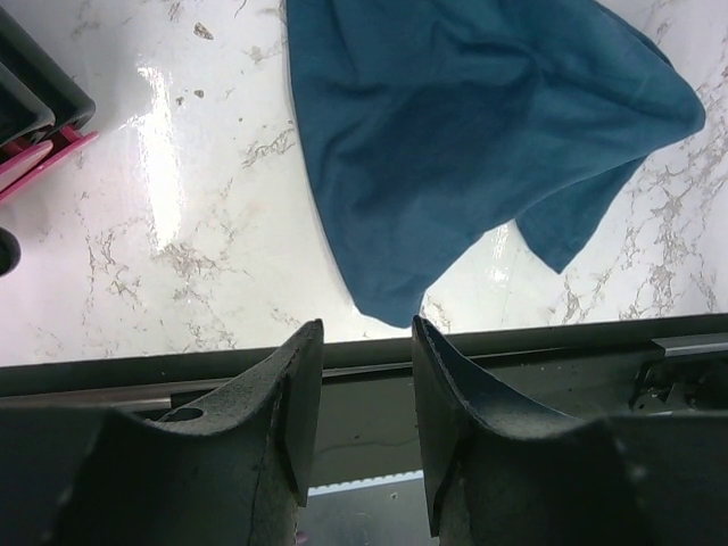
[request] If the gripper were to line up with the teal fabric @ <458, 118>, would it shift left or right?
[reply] right
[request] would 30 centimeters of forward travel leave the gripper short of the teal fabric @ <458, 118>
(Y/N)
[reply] N
